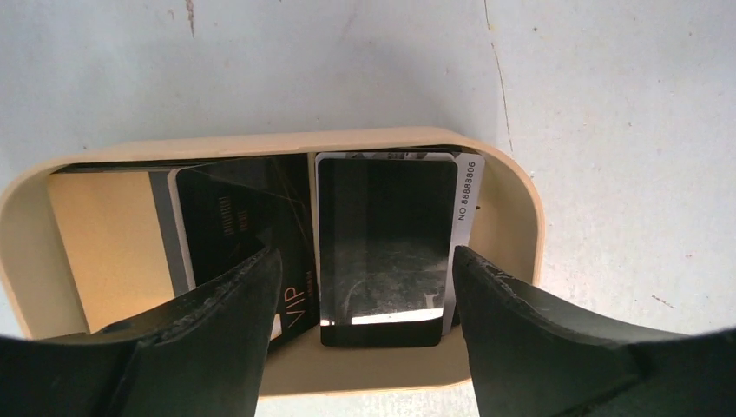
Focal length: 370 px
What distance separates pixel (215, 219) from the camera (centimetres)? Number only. 13.0
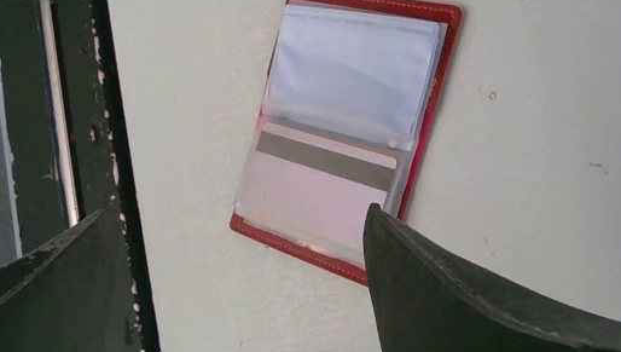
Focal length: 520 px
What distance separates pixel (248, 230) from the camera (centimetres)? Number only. 32.9
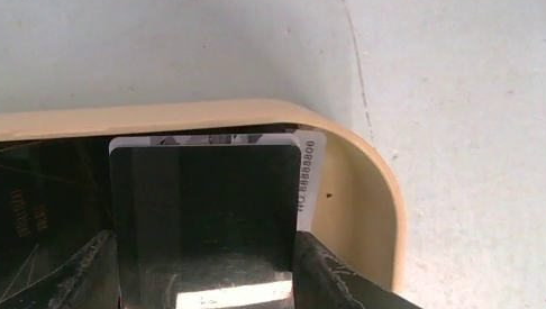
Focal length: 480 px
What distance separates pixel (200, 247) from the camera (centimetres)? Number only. 14.3
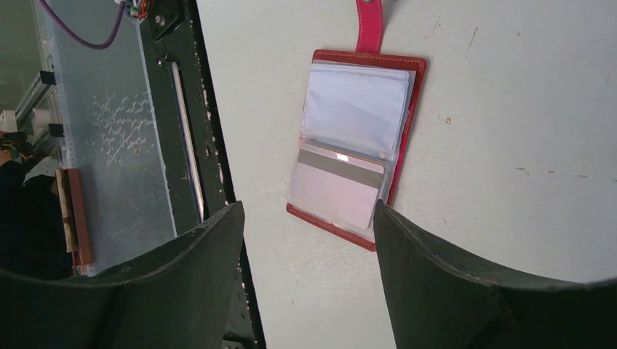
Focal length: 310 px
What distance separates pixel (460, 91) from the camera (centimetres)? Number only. 22.4
